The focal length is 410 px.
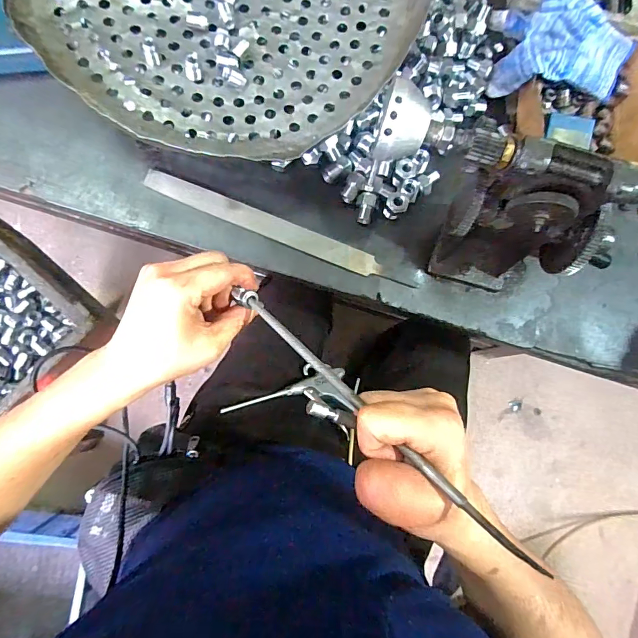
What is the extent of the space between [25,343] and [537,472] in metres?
1.123

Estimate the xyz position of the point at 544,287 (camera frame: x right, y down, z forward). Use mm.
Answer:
(252, -35, 459)

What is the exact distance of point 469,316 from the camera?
44.6 cm

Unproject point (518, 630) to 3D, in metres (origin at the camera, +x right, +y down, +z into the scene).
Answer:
(0.136, 0.213, 0.281)

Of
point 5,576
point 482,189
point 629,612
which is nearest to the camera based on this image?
point 482,189

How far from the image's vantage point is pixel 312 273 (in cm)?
43.0

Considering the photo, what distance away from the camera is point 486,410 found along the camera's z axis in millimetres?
1056

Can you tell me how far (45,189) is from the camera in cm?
42.1

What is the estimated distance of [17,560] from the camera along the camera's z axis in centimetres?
86.7

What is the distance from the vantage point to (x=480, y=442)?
105.3 cm

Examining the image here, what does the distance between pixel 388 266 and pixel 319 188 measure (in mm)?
113

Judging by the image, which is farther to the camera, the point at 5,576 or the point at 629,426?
the point at 629,426

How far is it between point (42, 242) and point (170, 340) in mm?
929

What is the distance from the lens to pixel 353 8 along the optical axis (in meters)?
0.417

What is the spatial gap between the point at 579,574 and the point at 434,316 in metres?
1.010

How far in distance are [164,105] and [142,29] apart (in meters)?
0.089

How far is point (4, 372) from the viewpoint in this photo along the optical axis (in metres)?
0.458

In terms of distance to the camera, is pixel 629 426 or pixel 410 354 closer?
pixel 410 354

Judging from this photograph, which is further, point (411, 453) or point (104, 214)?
point (104, 214)

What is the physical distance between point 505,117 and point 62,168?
49.6 cm

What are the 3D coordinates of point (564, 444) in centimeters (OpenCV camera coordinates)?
(63.0, 32.2, 105.5)

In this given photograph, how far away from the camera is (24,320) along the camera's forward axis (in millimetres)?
470

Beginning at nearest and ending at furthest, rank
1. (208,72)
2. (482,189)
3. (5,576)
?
(482,189) < (208,72) < (5,576)
